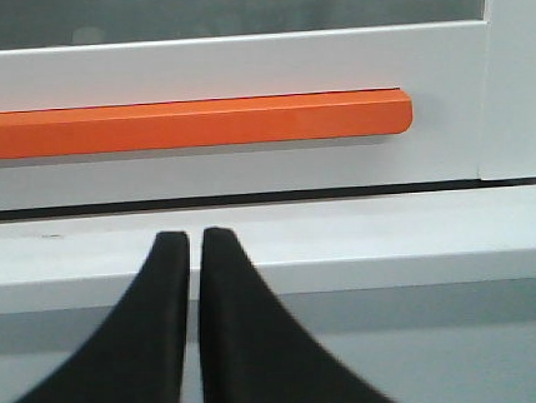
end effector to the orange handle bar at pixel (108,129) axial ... 239 mm
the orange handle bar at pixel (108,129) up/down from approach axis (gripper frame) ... down by 66 mm
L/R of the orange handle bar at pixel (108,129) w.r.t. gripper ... left
